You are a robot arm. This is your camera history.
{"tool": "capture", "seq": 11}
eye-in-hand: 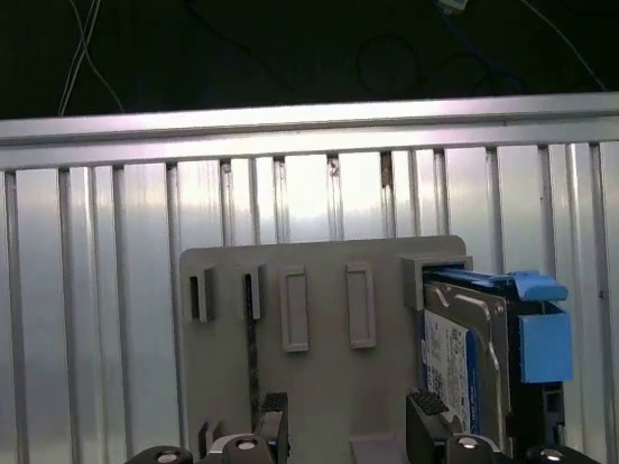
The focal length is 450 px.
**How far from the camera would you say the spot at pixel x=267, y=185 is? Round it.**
about 13in

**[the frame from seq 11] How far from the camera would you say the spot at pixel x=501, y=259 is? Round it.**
about 13in

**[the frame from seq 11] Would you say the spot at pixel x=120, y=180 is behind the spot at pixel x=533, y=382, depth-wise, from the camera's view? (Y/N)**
Y

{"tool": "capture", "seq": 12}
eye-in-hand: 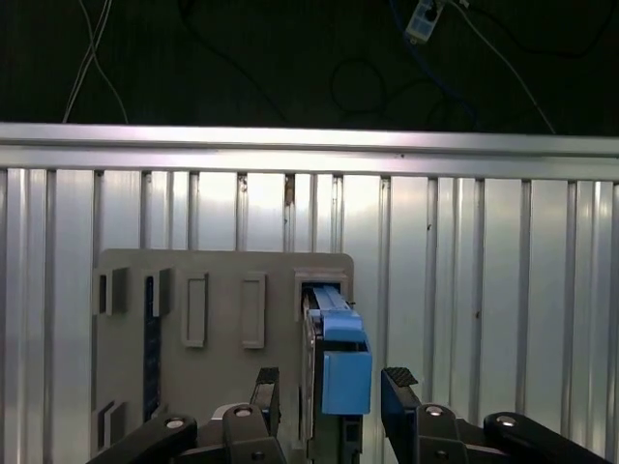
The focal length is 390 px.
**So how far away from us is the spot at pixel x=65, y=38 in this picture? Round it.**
about 46in

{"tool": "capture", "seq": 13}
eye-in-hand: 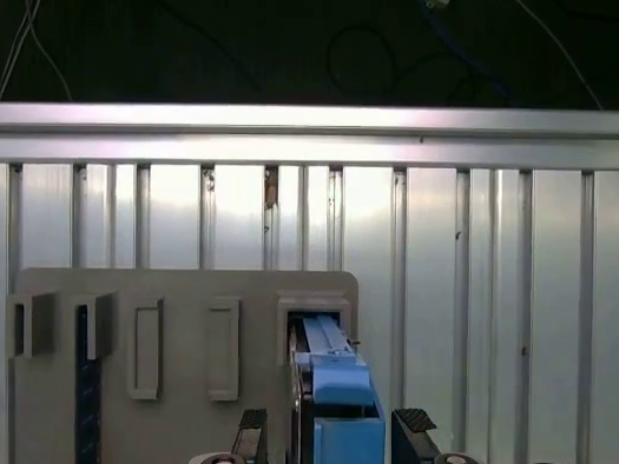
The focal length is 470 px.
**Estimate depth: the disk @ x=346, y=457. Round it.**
about 5in

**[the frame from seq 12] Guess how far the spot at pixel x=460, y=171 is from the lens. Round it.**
about 13in

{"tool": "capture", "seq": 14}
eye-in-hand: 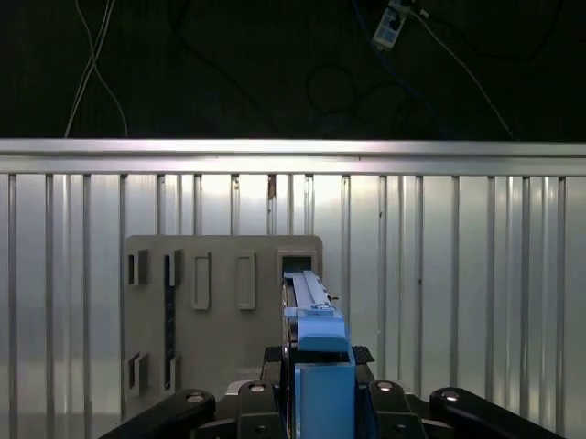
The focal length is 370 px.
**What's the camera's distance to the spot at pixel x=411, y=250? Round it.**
about 16in

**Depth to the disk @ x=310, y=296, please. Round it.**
about 7in

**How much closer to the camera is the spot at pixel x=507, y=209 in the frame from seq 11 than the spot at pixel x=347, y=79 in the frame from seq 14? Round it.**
35in

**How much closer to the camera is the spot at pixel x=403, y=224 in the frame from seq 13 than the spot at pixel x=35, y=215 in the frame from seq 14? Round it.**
4in

